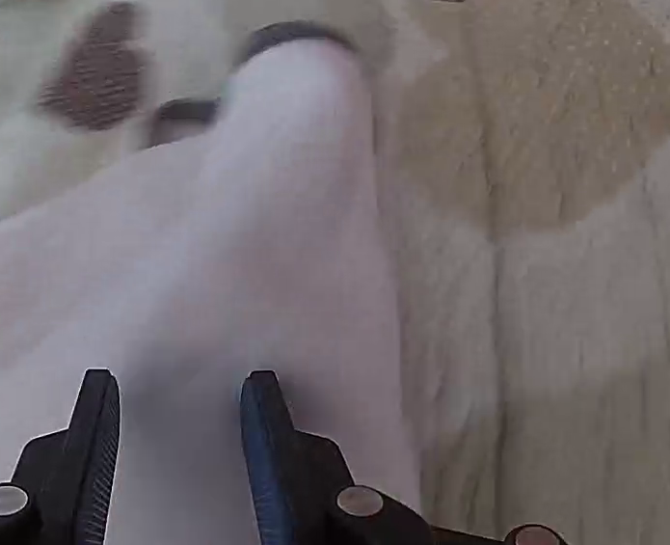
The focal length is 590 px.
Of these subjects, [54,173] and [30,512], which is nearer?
[30,512]

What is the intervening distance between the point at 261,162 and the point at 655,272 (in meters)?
0.118

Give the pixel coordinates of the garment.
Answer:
(186, 264)

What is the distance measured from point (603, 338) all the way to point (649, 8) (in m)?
0.124

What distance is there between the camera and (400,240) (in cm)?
18.1

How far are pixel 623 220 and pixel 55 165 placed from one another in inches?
9.08

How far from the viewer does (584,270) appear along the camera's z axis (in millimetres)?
163

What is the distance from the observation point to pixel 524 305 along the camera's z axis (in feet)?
0.538

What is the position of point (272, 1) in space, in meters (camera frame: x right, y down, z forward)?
(-0.023, -0.117, 0.238)

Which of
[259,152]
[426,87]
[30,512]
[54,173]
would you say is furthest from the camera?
[54,173]

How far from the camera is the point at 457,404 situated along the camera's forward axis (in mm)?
159

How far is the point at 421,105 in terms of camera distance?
0.196 metres

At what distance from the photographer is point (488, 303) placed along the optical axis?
16.7 cm

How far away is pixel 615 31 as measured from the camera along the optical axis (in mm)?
185

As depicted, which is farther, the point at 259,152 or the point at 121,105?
the point at 121,105

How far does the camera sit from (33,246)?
0.190 metres

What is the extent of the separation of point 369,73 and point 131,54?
0.121 m

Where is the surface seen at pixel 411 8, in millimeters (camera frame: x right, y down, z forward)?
(34, -100, 214)
